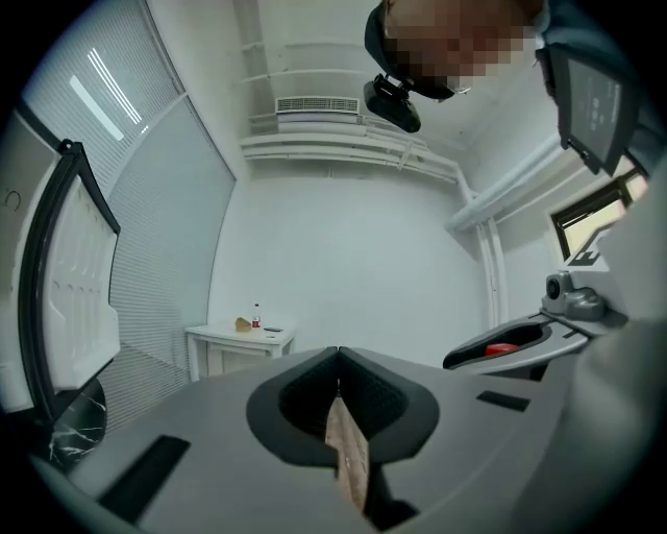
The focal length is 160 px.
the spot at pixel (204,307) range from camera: 1.169 meters
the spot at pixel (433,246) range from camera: 1.781 meters
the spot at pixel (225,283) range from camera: 1.476 meters
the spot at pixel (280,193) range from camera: 1.791 meters
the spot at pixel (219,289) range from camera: 1.319 meters
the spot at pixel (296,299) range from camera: 1.541 meters
